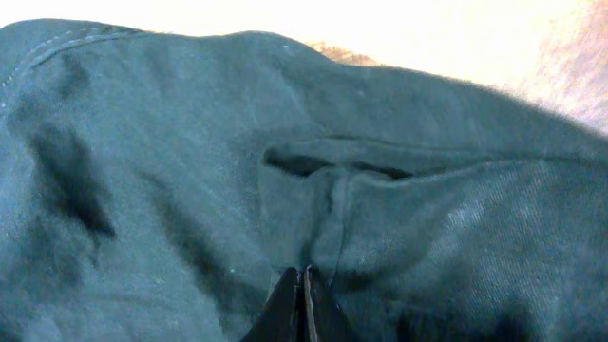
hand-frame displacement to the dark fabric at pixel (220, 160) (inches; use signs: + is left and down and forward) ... 1.3, -0.9, 1.7
